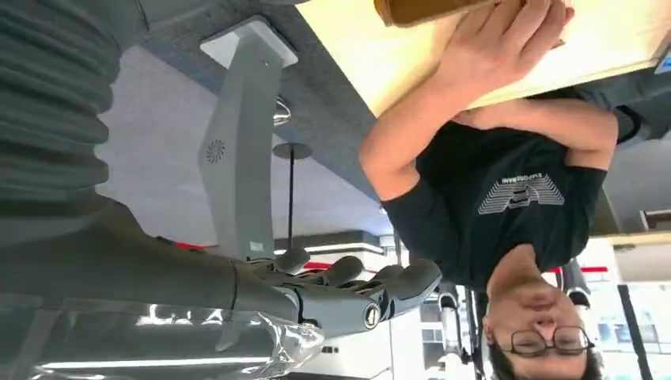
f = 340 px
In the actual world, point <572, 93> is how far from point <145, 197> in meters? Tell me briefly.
From point <572, 93> to point <145, 197> it is 3.51 m.
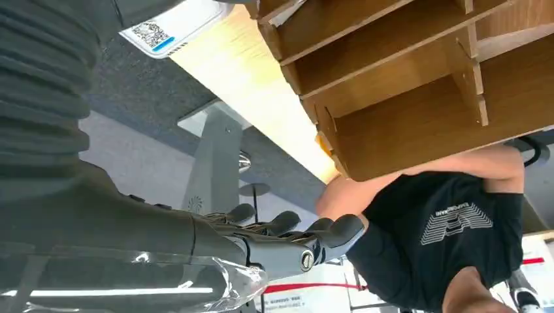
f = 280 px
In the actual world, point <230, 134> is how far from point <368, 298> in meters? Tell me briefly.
From point <230, 134> to point <368, 298> it is 4.86 m.
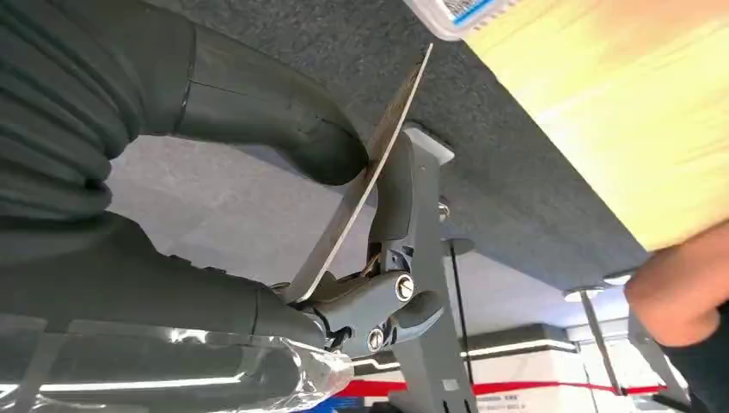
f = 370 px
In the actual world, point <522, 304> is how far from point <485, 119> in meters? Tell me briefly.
From point <522, 304> to point <485, 119> it is 2.96 m.
